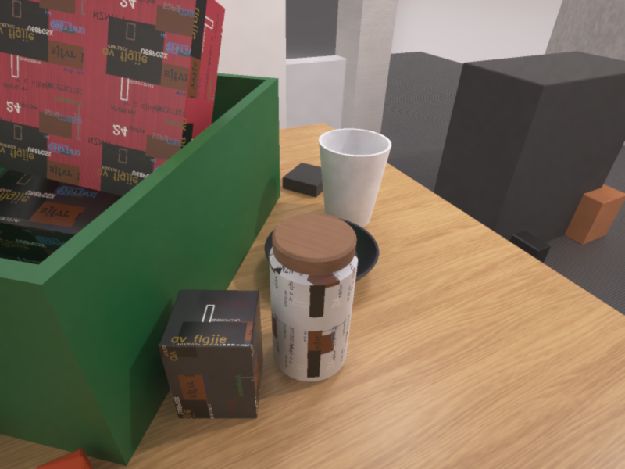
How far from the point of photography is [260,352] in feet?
1.093

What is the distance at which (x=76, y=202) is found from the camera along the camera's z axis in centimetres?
41.3

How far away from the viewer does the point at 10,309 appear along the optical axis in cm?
20.3

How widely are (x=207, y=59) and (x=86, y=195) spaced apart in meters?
0.191

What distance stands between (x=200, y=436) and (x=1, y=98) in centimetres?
34.4

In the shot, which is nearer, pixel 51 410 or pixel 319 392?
pixel 51 410

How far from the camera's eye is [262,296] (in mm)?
428

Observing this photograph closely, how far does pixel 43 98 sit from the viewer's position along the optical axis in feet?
1.175

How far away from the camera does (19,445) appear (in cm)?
29.3

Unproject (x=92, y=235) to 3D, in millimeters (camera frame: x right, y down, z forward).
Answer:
(-120, 1, 220)

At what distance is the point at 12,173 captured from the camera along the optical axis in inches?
17.48

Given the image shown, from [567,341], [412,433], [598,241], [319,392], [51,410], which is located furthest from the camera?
[598,241]

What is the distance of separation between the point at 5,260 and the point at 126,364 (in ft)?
0.336

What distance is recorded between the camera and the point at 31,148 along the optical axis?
1.222ft

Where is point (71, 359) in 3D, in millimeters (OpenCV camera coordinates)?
(-131, 67, 218)

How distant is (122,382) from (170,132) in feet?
0.672

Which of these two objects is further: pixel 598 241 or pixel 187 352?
pixel 598 241

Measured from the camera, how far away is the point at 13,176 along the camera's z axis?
442 millimetres

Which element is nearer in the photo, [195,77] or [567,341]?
[195,77]

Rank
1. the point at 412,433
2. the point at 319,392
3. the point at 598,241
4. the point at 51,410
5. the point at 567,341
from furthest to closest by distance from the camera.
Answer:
the point at 598,241 > the point at 567,341 > the point at 319,392 > the point at 412,433 > the point at 51,410

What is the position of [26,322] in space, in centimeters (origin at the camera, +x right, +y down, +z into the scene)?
(-14.7, 4.5, 20.7)

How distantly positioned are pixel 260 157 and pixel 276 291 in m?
0.232

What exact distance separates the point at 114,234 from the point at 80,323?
52 millimetres
